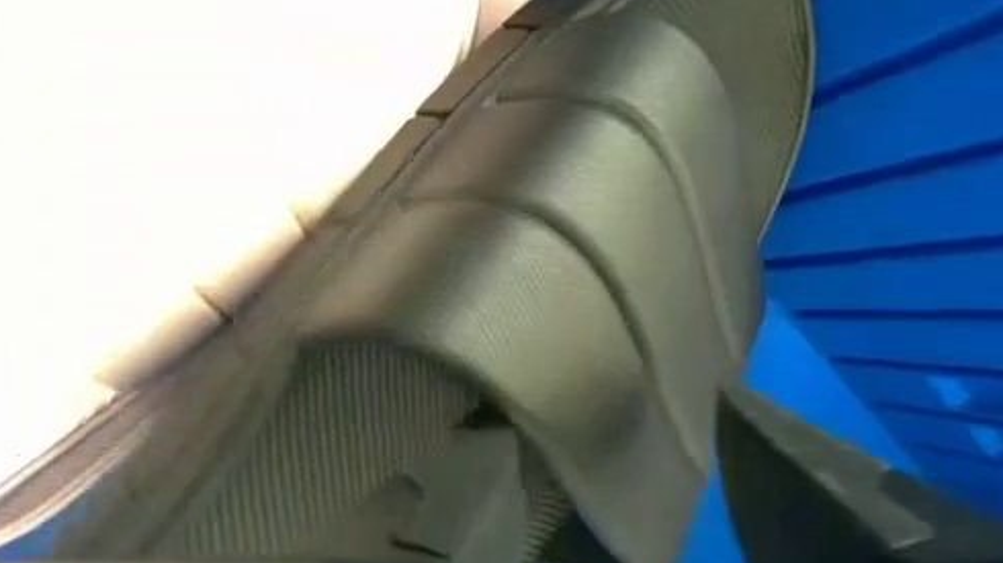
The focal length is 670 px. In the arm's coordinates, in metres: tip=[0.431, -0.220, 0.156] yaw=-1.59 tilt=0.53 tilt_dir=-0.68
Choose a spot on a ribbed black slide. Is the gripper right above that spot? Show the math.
Ribbed black slide: pixel (557, 322)
Spot straight below the gripper: (621, 405)
Error right in the image ~ -0.013 m
Error up in the image ~ 0.015 m
Image right, in the arm's axes = (cos(yaw), sin(yaw)) = (cos(-1.59), sin(-1.59)) = (-0.019, -1.000)
Image up, in the arm's axes = (-sin(yaw), cos(yaw)) = (1.000, -0.019)
Move = error right * image right + error up * image up = -0.013 * (-0.019, -1.000) + 0.015 * (1.000, -0.019) = (0.015, 0.013) m
New position = tip + move = (0.431, -0.220) + (0.015, 0.013) = (0.446, -0.207) m
Length of the move = sqrt(0.015**2 + 0.013**2) = 0.01985 m
Lined up (within 0.02 m)? 0.01985 < 0.02, so yes
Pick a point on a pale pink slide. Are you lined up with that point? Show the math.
Pale pink slide: pixel (189, 117)
Spot straight below the gripper: (621, 405)
Error right in the image ~ -0.076 m
Error up in the image ~ 0.057 m
Image right, in the arm's axes = (cos(yaw), sin(yaw)) = (cos(-1.59), sin(-1.59)) = (-0.019, -1.000)
Image up, in the arm's axes = (-sin(yaw), cos(yaw)) = (1.000, -0.019)
Move = error right * image right + error up * image up = -0.076 * (-0.019, -1.000) + 0.057 * (1.000, -0.019) = (0.058, 0.075) m
New position = tip + move = (0.431, -0.220) + (0.058, 0.075) = (0.489, -0.145) m
Length of the move = sqrt(0.058**2 + 0.075**2) = 0.095 m
Lined up (within 0.02 m)? 0.095 >= 0.02, so no
